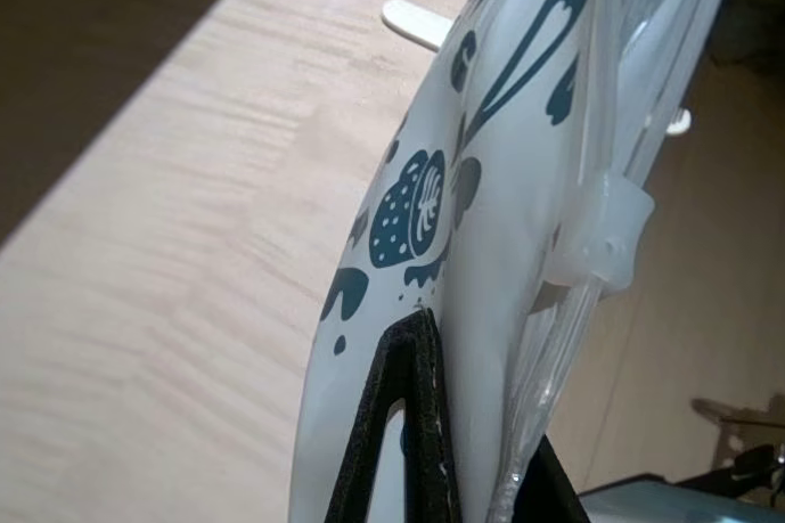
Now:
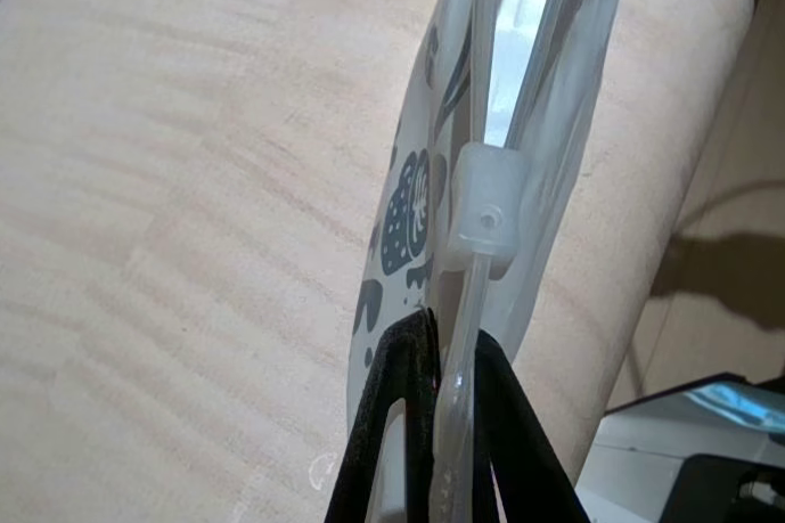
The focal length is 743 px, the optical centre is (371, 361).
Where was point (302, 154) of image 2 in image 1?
[289, 250]
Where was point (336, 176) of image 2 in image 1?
[312, 263]
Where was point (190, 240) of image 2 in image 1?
[215, 302]
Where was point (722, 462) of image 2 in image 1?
out of view
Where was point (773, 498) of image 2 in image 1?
out of view
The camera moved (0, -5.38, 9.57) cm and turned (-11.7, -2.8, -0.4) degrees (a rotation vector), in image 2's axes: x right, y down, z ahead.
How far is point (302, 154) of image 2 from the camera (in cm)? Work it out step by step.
In image 1: (289, 250)
Lens distortion: small
With the camera's turn undone = (289, 250) rotated by (11.7, 2.8, 0.4) degrees = (324, 88)
Disparity in y = 88 - 154 = -66 px
Pixels from centre = 88 - 361 = -273 px
Depth = (focal length · move down - pixels from centre · move ahead) / disparity = (743 · (-5.38) - (-273) · 9.57) / (-66) = (-3997.34 - (-2612.61)) / (-66) = -1384.73 / (-66) = 21.0 cm
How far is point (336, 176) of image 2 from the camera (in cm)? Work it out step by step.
In image 1: (312, 263)
Lens distortion: small
With the camera's turn undone = (312, 263) rotated by (11.7, 2.8, 0.4) degrees = (348, 102)
Disparity in y = 102 - 176 = -74 px
Pixels from centre = 102 - 361 = -259 px
Depth = (focal length · move down - pixels from centre · move ahead) / disparity = (743 · (-5.38) - (-259) · 9.57) / (-74) = (-3997.34 - (-2478.63)) / (-74) = -1518.71 / (-74) = 20.5 cm
